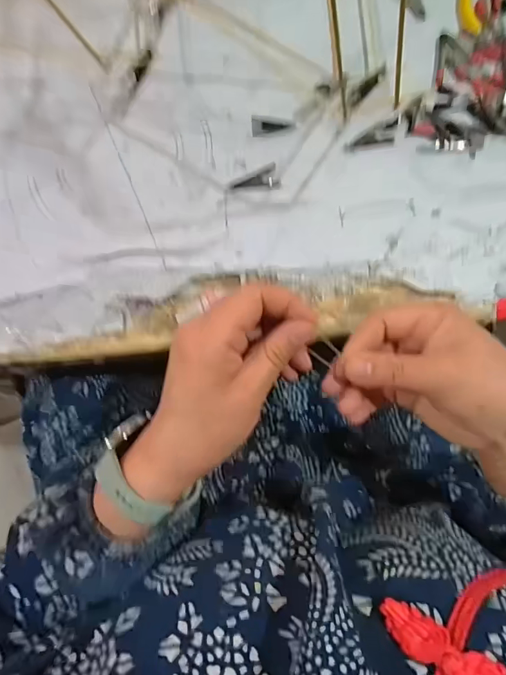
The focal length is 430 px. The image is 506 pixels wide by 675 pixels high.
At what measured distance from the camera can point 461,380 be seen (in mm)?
234

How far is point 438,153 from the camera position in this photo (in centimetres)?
34.8

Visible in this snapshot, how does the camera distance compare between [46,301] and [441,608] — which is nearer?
[441,608]

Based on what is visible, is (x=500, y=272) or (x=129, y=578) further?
(x=500, y=272)

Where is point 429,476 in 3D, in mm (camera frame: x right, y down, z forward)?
(162, 127, 393)

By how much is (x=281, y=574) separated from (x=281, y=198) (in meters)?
0.268

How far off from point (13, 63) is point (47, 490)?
1.213 ft

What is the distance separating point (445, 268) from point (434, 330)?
103 mm

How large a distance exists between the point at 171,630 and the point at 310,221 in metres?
0.285

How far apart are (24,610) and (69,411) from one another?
17.1cm

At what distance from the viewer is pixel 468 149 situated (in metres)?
0.346

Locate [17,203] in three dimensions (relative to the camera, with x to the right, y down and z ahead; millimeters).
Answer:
(-199, -113, 363)

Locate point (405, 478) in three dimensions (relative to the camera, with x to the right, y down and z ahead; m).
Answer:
(0.141, 0.131, 0.398)

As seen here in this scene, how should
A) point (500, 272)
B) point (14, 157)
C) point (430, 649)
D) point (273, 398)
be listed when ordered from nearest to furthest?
point (430, 649) → point (500, 272) → point (14, 157) → point (273, 398)

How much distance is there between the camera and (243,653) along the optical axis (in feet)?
0.633

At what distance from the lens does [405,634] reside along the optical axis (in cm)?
19.6

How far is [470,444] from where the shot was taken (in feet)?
0.867

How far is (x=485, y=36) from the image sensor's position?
1.170 ft

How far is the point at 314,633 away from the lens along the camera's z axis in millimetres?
181

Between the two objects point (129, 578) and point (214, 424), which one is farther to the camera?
point (129, 578)

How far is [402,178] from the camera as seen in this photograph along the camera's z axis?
13.63 inches

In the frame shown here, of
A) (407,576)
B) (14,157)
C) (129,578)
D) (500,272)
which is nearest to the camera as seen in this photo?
(407,576)

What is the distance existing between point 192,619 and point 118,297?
0.230 meters
